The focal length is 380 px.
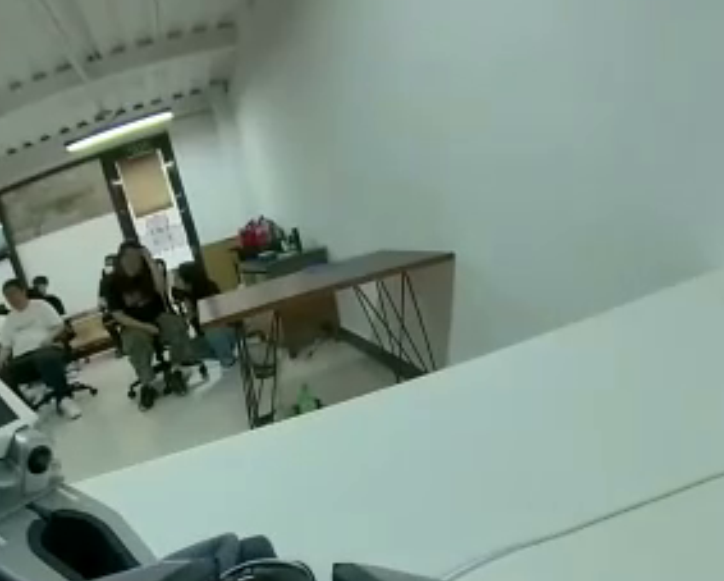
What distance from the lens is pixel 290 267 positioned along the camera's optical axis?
2666 millimetres

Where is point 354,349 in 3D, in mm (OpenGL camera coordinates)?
(-47, -395, -2630)

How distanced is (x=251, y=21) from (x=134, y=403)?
303.2 centimetres

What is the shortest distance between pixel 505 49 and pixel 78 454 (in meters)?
2.732

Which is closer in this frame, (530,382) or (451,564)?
(451,564)

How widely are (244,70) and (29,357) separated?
119.14 inches

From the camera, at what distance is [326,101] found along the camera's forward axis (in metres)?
2.091

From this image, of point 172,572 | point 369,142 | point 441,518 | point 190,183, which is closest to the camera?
point 172,572

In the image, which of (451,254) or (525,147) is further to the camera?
(451,254)

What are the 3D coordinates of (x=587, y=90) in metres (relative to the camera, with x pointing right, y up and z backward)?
(0.522, 0.470, -0.851)

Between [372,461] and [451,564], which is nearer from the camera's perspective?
[451,564]

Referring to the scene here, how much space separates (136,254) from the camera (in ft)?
8.046

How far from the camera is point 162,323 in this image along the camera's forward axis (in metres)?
2.397

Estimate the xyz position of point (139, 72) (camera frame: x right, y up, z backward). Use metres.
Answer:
(-1.868, 2.057, -3.032)

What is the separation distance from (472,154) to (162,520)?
1298mm

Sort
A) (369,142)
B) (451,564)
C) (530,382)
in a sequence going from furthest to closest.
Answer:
1. (369,142)
2. (530,382)
3. (451,564)

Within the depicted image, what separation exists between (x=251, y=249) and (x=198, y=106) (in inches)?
76.08

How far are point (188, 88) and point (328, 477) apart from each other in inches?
184.14

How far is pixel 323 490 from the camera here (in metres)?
0.287

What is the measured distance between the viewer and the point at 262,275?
2.681 metres

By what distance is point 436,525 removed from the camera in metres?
0.233

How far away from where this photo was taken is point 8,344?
7.459 feet

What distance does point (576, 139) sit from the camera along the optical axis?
36.17 inches
